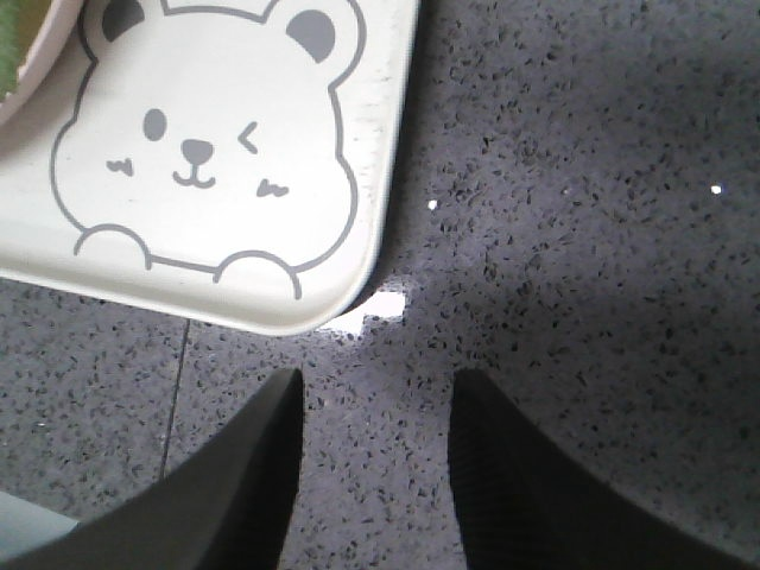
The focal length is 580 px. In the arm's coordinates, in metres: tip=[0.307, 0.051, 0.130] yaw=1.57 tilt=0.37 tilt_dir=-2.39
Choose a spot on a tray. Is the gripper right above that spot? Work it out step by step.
Tray: pixel (196, 160)
Spot straight below the gripper: (429, 342)
Offset right in the picture ≈ -0.081 m
Offset up in the picture ≈ 0.055 m
Picture right, in the arm's axes = (cos(yaw), sin(yaw)) = (cos(1.57), sin(1.57)) = (0.001, 1.000)
Picture up, in the arm's axes = (-sin(yaw), cos(yaw)) = (-1.000, 0.001)
Move = offset right · picture right + offset up · picture up = -0.081 · (0.001, 1.000) + 0.055 · (-1.000, 0.001) = (-0.055, -0.081) m
Target = tip + move = (0.307, 0.051) + (-0.055, -0.081) = (0.252, -0.030) m
Distance to move = √((-0.055)² + (-0.081)²) = 0.098 m
Lined up (within 0.02 m)? 0.098 ≥ 0.02, so no
